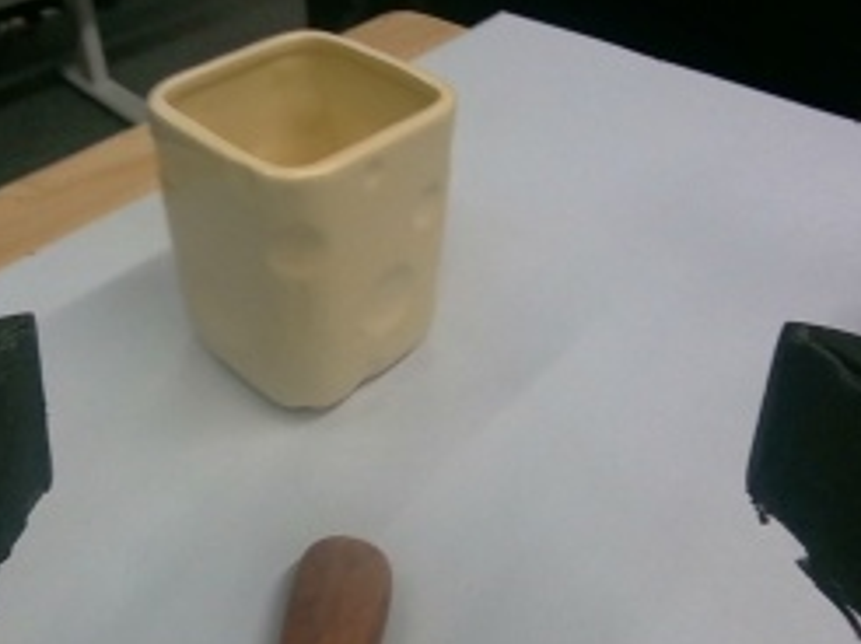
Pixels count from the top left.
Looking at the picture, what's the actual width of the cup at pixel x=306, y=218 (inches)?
about 3.8in
